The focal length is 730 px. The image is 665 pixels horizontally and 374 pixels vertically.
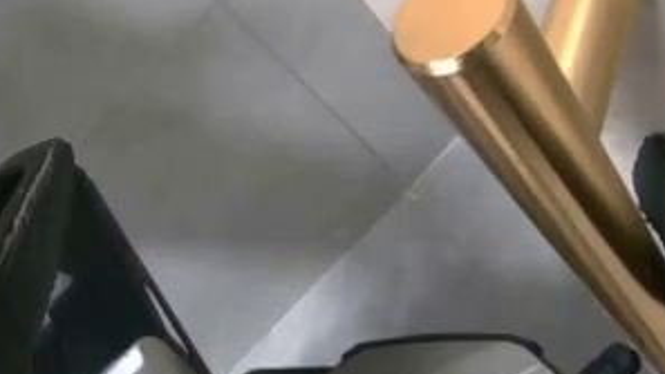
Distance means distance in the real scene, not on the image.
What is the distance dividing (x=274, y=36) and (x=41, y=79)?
0.742ft

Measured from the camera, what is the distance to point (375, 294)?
2.966 ft

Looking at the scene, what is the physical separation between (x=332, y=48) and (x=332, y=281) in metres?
0.324

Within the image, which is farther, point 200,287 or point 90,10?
point 200,287

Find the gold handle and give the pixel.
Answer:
(540,148)

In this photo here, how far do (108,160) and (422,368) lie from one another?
1.211ft

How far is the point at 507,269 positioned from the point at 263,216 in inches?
11.19

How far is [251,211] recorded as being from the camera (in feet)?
2.767

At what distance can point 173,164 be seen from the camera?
2.483ft

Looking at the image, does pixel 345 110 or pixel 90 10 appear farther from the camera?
pixel 345 110

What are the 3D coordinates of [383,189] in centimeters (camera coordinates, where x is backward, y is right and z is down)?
(-92.6, 6.2, 0.3)

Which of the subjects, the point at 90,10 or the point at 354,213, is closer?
the point at 90,10

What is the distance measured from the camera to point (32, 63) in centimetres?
62.9

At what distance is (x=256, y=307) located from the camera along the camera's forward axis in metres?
0.938

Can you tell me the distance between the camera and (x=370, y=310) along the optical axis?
89.8 cm

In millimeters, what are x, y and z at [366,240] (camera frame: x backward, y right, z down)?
(-949, 41, 69)

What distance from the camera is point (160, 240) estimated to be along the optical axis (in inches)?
31.72

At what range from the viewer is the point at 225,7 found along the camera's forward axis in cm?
68.5
